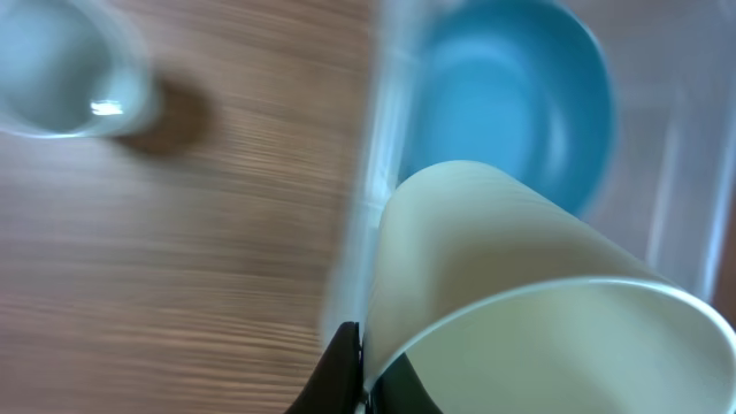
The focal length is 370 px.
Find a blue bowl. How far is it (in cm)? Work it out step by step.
Position in the image: (514, 114)
Endpoints: (420, 80), (613, 118)
Apparent size = √((613 − 420)² + (118 − 80)²) = 197 px
True size ≈ 16.5 cm
Depth = focal length × true size ÷ apparent size = 370 × 16.5 ÷ 197 = 31.0 cm
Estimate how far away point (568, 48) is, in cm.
30.4
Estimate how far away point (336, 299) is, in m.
0.331
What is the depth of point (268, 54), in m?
0.304
